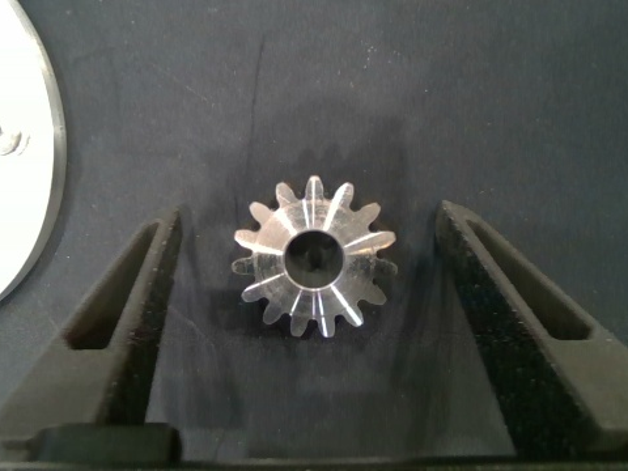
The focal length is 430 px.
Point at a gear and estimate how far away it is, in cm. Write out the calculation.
Pixel: (313, 263)
Opposite edges: (311, 319), (318, 176)
Apparent size = sqrt((318 - 311)^2 + (319 - 176)^2) = 143 px
Actual size: about 3.8 cm
Depth = focal length * actual size / apparent size = 430 * 3.8 / 143 = 11.4 cm
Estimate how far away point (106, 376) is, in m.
0.07
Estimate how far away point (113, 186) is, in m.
0.14
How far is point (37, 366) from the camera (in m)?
0.07
